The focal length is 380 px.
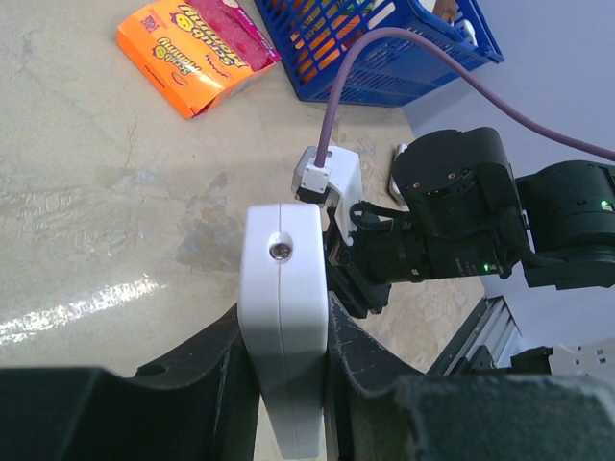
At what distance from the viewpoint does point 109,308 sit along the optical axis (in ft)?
0.91

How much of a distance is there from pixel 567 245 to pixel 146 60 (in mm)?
388

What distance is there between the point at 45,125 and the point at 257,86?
0.26 metres

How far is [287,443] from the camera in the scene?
0.532 feet

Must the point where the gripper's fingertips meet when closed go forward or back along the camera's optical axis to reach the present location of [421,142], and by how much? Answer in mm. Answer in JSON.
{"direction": "forward", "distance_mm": 106}

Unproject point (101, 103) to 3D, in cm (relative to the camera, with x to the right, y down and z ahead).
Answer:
(-18.7, -11.5, 32.7)

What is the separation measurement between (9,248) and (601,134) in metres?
0.82

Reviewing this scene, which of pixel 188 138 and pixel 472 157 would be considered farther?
pixel 188 138

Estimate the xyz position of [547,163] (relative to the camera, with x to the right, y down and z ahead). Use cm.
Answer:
(43.7, -13.0, 69.3)

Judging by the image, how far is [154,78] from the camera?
36.6 centimetres

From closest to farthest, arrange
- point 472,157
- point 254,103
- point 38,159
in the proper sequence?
point 472,157, point 38,159, point 254,103

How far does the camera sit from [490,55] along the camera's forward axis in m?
0.60

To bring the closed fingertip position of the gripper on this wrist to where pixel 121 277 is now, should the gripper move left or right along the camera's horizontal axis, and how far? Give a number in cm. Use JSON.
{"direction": "left", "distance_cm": 14.1}

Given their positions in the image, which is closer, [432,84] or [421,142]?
[421,142]

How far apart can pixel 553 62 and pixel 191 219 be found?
0.68 meters

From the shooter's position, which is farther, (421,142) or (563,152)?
(563,152)

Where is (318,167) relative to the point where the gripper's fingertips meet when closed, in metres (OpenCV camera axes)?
(0.012, -0.074, 0.135)

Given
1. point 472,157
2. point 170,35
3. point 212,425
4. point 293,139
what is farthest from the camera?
point 293,139

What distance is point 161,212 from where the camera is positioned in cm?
33.2

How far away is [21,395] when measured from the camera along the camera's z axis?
0.102ft

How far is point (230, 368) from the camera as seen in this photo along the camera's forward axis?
0.260 ft

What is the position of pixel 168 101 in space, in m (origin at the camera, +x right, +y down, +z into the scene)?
(-0.147, -0.134, 0.377)

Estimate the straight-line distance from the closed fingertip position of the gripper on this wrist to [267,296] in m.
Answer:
0.07

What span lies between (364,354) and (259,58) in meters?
0.44

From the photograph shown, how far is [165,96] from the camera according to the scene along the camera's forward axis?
37.5cm

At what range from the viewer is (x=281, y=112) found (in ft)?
1.65

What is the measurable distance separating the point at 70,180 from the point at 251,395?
26.4 centimetres
